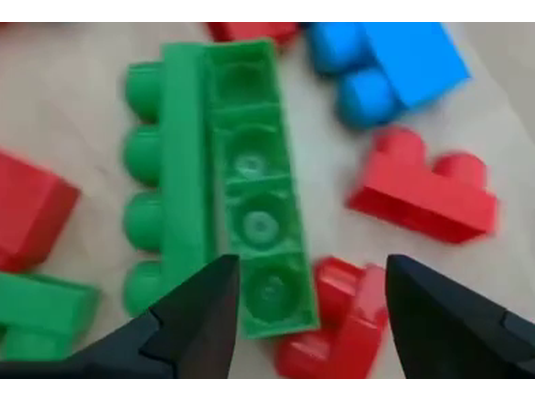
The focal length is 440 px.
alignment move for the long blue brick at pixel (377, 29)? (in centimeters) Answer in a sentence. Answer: The move is 4.1 centimetres to the right and 5.6 centimetres up.
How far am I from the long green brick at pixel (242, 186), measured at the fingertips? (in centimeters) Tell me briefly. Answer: approx 8.5 centimetres
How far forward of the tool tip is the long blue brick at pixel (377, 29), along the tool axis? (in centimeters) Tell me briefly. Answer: Still 13.1 centimetres.
